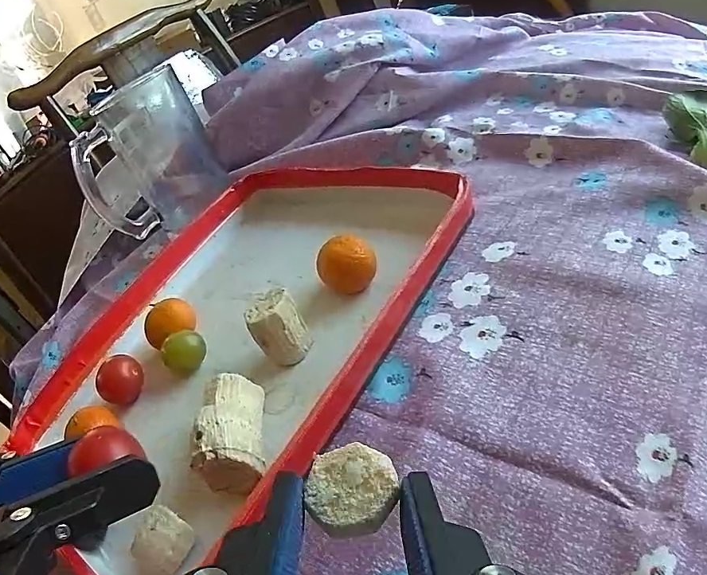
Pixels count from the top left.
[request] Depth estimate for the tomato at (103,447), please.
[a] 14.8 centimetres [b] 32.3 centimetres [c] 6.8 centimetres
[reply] [a]
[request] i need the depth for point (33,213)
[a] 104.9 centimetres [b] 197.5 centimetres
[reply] [a]
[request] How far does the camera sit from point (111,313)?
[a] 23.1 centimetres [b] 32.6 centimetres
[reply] [b]
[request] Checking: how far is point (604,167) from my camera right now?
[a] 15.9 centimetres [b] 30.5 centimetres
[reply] [b]
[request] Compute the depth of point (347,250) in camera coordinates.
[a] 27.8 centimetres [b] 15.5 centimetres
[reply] [a]
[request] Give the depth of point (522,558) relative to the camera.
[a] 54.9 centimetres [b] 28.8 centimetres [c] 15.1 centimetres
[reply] [c]
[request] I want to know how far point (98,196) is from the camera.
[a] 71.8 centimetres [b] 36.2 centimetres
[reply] [b]
